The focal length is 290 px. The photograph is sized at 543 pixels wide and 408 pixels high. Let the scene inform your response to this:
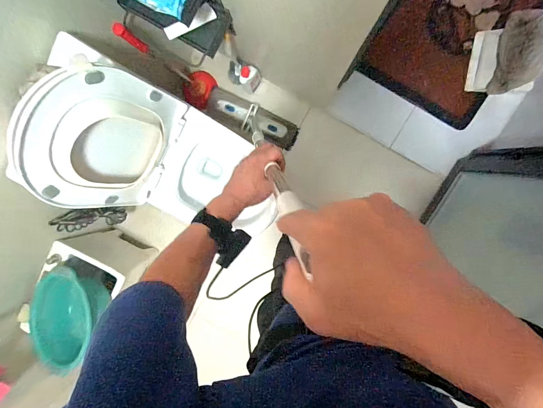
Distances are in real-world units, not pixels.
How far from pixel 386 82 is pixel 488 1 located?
50.2cm

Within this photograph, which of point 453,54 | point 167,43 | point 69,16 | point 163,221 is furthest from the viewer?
point 163,221

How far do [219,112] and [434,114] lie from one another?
0.96m

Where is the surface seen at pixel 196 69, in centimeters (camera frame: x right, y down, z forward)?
(-32.2, -57.3, 122.6)

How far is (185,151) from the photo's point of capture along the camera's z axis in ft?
3.46

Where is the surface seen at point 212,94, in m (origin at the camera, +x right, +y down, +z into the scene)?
(-0.268, -0.502, 1.313)

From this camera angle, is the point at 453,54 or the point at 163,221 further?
the point at 163,221

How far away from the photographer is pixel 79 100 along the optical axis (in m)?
0.63

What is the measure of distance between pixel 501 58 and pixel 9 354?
2267 millimetres

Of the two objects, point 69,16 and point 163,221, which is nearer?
point 69,16

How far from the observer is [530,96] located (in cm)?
113.0

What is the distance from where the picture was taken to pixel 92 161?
0.74 m

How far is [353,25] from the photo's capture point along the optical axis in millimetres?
1199

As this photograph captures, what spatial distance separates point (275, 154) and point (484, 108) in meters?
1.16

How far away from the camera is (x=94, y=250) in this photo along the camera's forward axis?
1.38 meters

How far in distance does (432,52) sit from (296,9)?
1.966 ft

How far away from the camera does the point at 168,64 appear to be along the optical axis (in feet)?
3.59

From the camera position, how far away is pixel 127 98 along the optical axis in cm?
71.8

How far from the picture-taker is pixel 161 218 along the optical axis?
1706mm

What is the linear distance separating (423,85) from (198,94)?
3.209ft

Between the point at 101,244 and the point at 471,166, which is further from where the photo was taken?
the point at 101,244

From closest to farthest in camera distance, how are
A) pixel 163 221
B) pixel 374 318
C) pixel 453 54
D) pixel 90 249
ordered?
pixel 374 318 → pixel 453 54 → pixel 90 249 → pixel 163 221

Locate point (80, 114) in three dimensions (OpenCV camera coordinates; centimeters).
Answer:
(-42.9, -20.1, 64.5)
